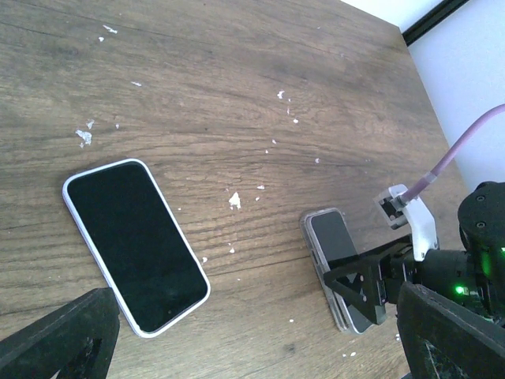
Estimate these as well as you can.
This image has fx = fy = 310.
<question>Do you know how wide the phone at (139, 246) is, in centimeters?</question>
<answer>7.4 centimeters.</answer>
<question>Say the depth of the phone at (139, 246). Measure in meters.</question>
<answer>0.270 meters.</answer>
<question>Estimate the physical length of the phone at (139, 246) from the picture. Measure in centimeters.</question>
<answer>15.2 centimeters.</answer>
